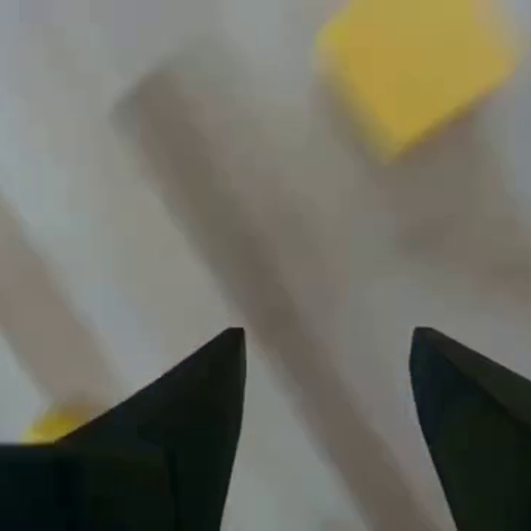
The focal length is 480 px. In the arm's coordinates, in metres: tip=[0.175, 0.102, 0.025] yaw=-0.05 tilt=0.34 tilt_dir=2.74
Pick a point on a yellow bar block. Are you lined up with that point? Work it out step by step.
Yellow bar block: pixel (418, 53)
Going straight down, the gripper lands at: (360, 304)
Error right in the picture ≈ 0.015 m
Error up in the picture ≈ 0.063 m
Picture right, in the arm's axes = (cos(yaw), sin(yaw)) = (cos(-0.05), sin(-0.05)) = (0.999, -0.050)
Picture up, in the arm's axes = (-sin(yaw), cos(yaw)) = (0.050, 0.999)
Move = error right * picture right + error up * picture up = 0.015 * (0.999, -0.050) + 0.063 * (0.050, 0.999) = (0.018, 0.062) m
Goal = tip + move = (0.175, 0.102) + (0.018, 0.062) = (0.193, 0.164) m
Length of the move = sqrt(0.018^2 + 0.062^2) = 0.065 m
Lined up (within 0.02 m)? 0.065 >= 0.02, so no
